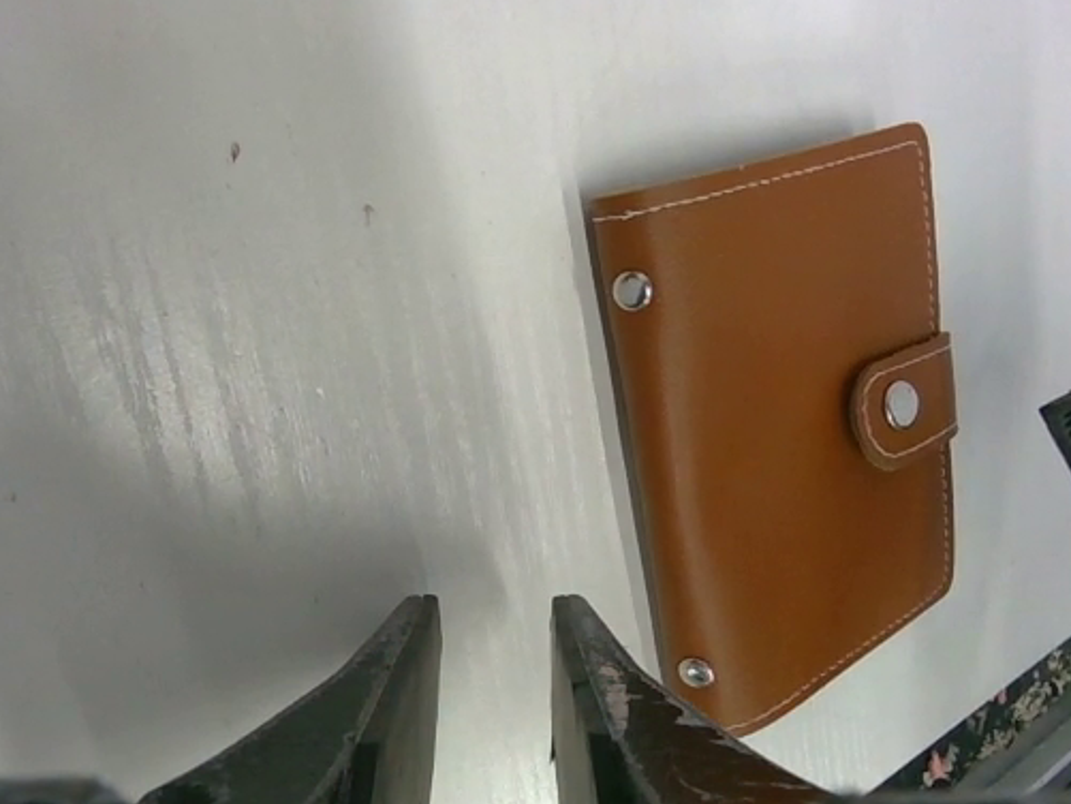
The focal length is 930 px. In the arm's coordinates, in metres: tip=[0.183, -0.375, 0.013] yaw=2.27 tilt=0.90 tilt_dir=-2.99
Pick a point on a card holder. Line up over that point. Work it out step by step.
Card holder: pixel (779, 422)
Spot straight below the gripper: (460, 602)
Gap right in the picture ~ 0.059 m
Gap up in the picture ~ 0.029 m
Picture right, in the arm's axes = (cos(yaw), sin(yaw)) = (cos(2.27), sin(2.27)) = (-0.644, 0.765)
Picture up, in the arm's axes = (-sin(yaw), cos(yaw)) = (-0.765, -0.644)
Move = gap right * picture right + gap up * picture up = 0.059 * (-0.644, 0.765) + 0.029 * (-0.765, -0.644) = (-0.060, 0.026) m
Target = tip + move = (0.183, -0.375) + (-0.060, 0.026) = (0.123, -0.349) m
Distance to move = sqrt((-0.060)**2 + 0.026**2) = 0.065 m
Lined up to begin with (within 0.02 m)? 0.065 >= 0.02, so no
